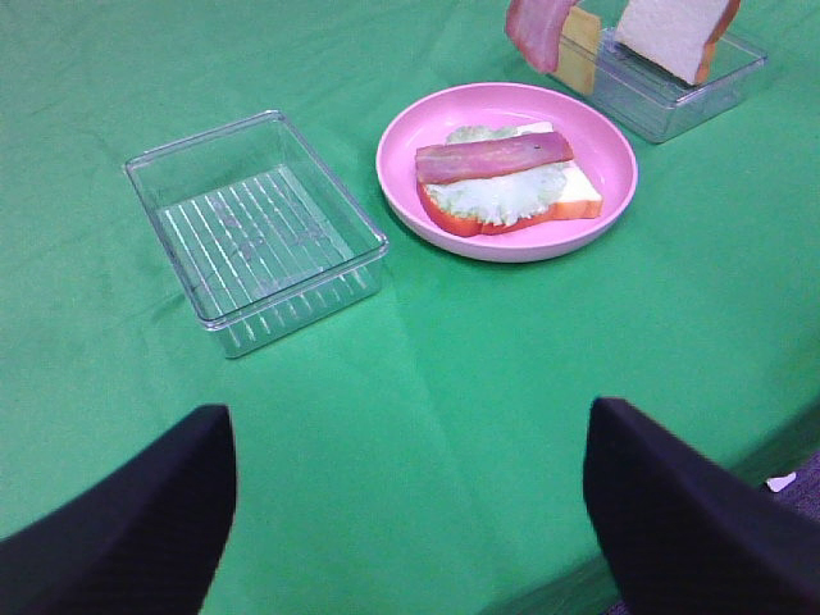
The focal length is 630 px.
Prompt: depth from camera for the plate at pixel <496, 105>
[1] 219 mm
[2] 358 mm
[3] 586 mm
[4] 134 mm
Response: 3

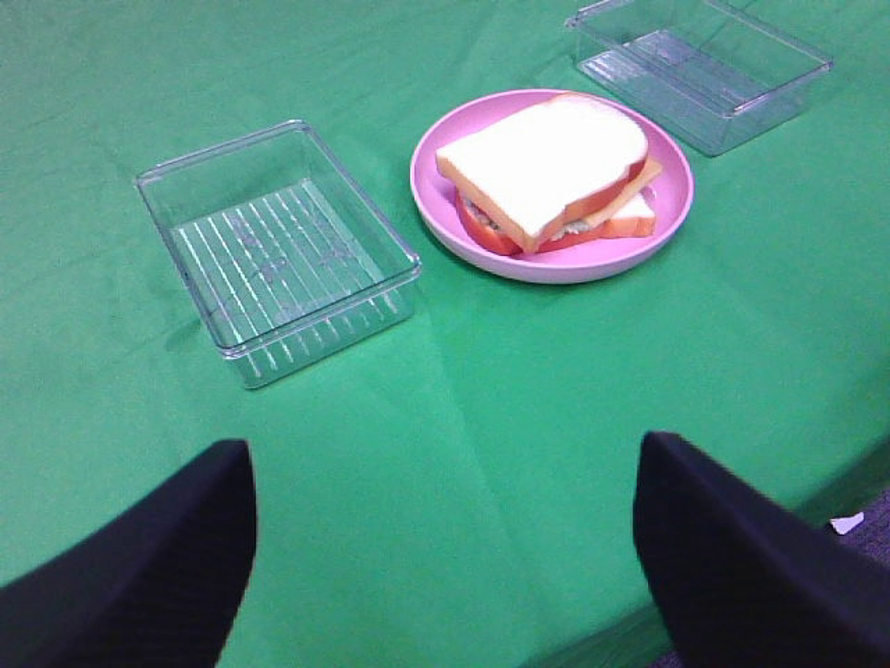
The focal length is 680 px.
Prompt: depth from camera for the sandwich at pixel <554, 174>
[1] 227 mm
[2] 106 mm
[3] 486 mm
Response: 3

